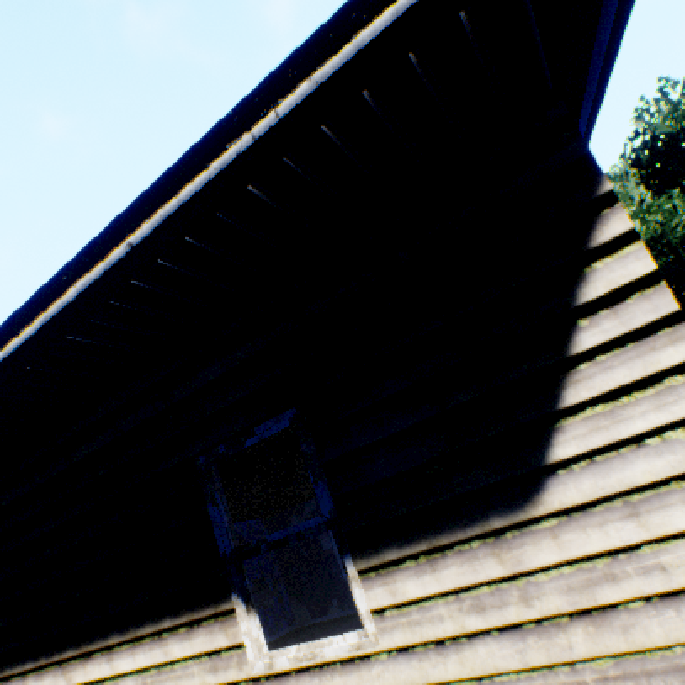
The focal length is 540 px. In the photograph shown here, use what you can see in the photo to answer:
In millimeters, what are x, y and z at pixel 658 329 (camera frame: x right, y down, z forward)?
(1485, -33, 2774)

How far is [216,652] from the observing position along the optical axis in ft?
11.8

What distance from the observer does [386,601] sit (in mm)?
3099

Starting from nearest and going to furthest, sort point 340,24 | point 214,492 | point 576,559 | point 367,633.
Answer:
point 340,24 → point 576,559 → point 367,633 → point 214,492

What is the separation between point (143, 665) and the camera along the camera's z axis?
3.88 m

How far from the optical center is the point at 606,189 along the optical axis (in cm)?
301

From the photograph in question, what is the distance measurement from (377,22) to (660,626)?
289cm

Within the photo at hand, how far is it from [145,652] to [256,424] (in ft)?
6.99

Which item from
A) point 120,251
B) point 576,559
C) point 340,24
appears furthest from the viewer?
point 120,251

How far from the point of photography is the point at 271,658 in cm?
342

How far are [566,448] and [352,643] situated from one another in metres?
1.71

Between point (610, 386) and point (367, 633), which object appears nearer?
point (610, 386)

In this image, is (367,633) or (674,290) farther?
(674,290)

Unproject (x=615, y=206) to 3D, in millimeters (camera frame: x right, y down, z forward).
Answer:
(1336, -644, 2978)

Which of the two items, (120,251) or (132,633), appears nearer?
(120,251)

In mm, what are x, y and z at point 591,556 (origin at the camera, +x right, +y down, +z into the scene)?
(1221, 1077, 2682)

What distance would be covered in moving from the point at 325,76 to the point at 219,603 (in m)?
3.34

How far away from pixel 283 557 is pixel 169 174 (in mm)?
14024

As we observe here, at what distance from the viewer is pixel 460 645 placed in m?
2.86

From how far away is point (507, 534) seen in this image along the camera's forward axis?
9.44 feet

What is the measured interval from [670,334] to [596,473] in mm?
738

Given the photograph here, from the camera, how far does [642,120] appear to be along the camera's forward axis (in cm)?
6895

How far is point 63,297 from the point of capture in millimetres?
3084
